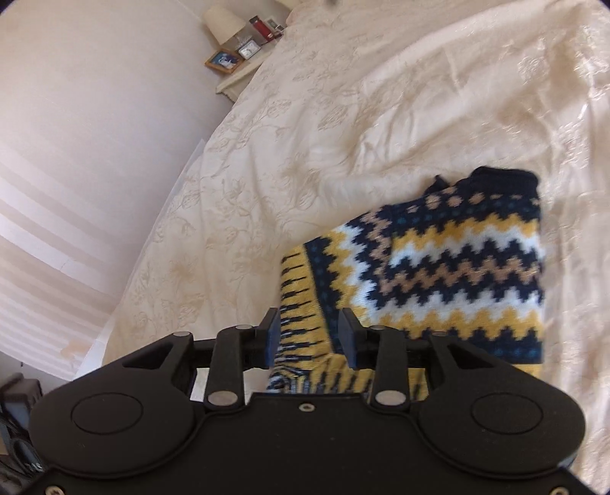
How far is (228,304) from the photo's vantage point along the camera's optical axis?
1.161ft

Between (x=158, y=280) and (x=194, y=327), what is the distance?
0.523 feet

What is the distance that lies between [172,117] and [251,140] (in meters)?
1.074

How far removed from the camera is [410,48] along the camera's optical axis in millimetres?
371

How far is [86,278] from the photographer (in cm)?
95.7

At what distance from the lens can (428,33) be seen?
15.61 inches

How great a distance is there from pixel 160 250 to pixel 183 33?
5.133ft

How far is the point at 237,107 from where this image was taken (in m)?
0.697

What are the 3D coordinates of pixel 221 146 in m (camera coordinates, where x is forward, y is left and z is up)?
(0.607, 0.200, 0.241)

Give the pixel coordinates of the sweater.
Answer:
(438, 266)

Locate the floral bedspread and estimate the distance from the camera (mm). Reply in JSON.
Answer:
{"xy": [305, 133], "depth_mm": 450}

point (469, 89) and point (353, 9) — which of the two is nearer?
point (469, 89)

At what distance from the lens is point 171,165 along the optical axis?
1.285 metres

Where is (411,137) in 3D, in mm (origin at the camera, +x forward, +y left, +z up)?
(294, -118, 131)

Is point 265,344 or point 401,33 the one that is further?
point 401,33

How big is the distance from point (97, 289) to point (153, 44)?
1.326 metres

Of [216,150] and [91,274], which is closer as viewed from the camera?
[216,150]

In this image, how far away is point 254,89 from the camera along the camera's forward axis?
0.704m

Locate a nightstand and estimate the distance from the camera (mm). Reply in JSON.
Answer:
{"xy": [238, 76], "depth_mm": 1314}

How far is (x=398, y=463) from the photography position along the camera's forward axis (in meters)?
0.038
